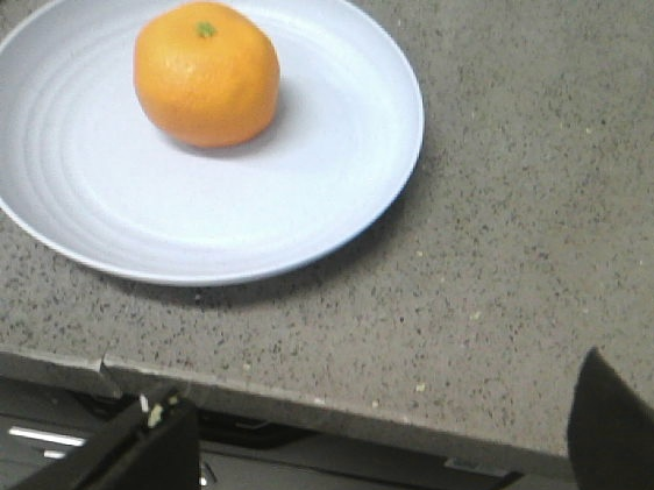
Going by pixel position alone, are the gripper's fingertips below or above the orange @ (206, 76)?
below
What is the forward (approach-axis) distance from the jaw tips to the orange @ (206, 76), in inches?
7.4
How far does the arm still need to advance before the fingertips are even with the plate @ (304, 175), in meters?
0.215
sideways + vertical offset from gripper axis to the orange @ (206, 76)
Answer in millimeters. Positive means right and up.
(-81, 59)
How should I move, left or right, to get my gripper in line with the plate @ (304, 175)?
left
